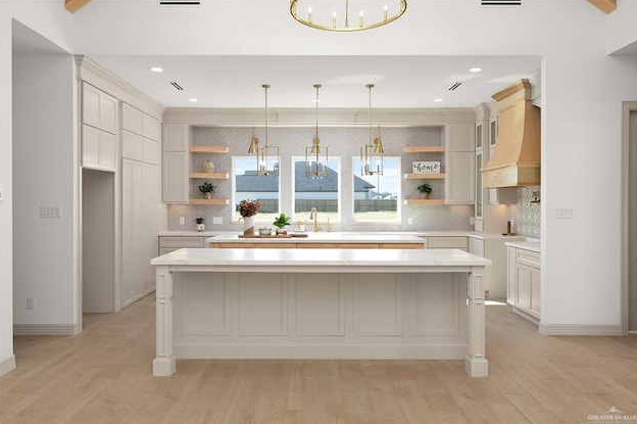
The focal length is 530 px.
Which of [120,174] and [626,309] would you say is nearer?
[626,309]

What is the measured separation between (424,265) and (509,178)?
2.61m

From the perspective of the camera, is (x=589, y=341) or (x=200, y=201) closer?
(x=589, y=341)

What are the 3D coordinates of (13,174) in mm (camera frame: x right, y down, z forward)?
(-2905, -360, 5073)

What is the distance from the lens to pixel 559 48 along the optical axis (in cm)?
518

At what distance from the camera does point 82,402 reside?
3.33 metres

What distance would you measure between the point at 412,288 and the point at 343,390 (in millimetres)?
1103

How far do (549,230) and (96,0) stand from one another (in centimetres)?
490

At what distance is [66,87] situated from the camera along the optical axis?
514 centimetres

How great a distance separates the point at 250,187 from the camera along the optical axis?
8.60 m

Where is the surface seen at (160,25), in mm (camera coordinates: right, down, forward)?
(-1519, -1799, 5125)

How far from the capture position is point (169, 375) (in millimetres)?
3837

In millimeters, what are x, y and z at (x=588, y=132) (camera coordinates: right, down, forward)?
(2626, -774, 5165)

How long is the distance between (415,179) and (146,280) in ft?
14.1

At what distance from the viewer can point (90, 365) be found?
13.6ft

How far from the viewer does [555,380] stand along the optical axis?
3.75 meters

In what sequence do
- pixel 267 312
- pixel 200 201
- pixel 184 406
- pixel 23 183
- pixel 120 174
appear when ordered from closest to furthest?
1. pixel 184 406
2. pixel 267 312
3. pixel 23 183
4. pixel 120 174
5. pixel 200 201

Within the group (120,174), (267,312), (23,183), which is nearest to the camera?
(267,312)

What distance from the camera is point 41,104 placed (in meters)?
5.13

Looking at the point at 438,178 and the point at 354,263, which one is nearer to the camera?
the point at 354,263

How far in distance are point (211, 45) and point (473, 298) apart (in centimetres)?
337

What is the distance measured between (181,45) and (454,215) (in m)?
5.07

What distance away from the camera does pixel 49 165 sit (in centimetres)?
510
